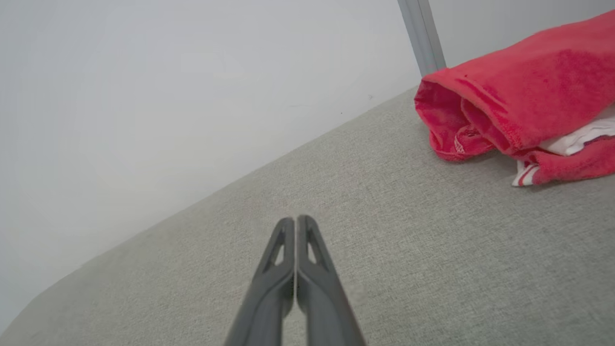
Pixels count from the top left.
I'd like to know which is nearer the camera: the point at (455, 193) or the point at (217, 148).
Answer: Pretty sure it's the point at (455, 193).
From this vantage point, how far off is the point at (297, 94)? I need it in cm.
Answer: Its depth is about 58.2 centimeters.
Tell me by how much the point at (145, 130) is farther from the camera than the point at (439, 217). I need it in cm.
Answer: Around 34.0 centimeters deeper.
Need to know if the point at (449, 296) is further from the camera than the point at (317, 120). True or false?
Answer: false
